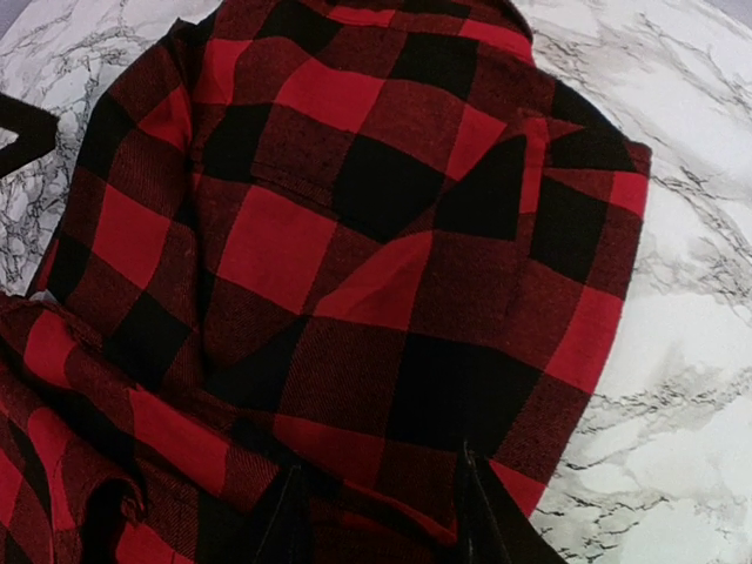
Query: Range to the cloth at pixel 390,147? Give it in inches.
Result: 6.2 in.
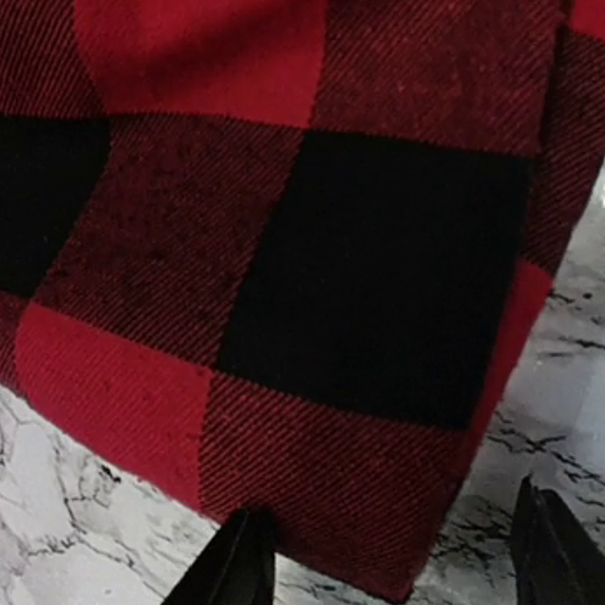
Query: Range to the cloth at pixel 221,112? Give it in inches.
Result: 3.9 in.
